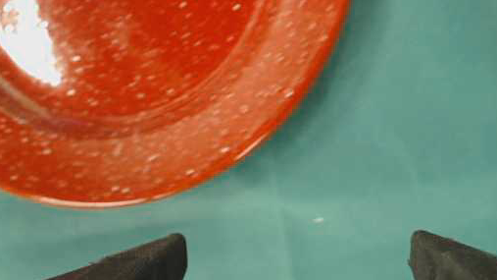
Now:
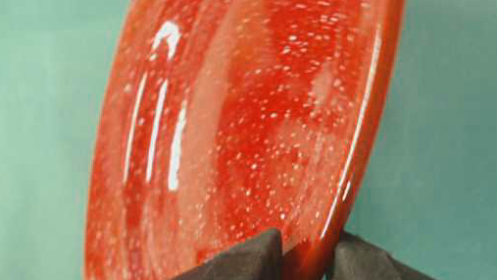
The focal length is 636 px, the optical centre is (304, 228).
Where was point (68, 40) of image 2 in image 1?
out of view
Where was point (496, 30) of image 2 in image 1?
out of view
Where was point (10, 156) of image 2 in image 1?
out of view
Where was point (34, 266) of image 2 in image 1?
out of view
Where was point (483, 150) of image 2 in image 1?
out of view
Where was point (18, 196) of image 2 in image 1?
out of view
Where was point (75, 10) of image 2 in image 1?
out of view
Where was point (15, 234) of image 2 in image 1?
out of view
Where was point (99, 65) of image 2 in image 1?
out of view
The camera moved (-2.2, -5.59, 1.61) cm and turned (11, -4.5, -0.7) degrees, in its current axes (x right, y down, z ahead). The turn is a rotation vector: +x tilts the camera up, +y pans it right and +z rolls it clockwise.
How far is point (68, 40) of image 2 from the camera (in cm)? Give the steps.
Same point in image 1: out of view, so can't triangulate
Depth ≈ 36.9 cm
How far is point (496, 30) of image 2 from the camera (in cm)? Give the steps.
Same point in image 1: out of view, so can't triangulate
Depth ≈ 31.2 cm
